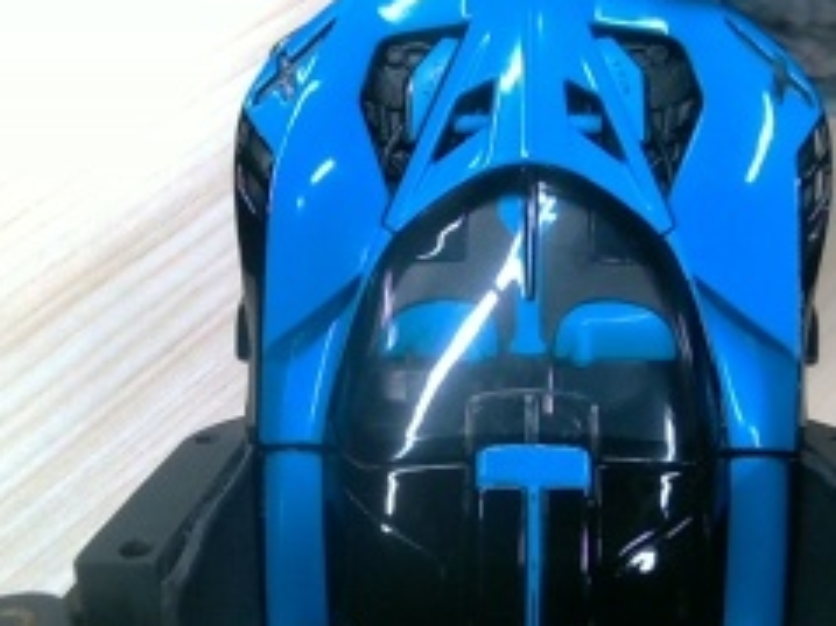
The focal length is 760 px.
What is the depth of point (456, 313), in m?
0.076
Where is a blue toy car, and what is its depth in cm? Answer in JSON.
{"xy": [536, 166], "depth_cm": 7.7}
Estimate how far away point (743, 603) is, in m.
0.078
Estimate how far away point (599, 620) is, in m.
0.072
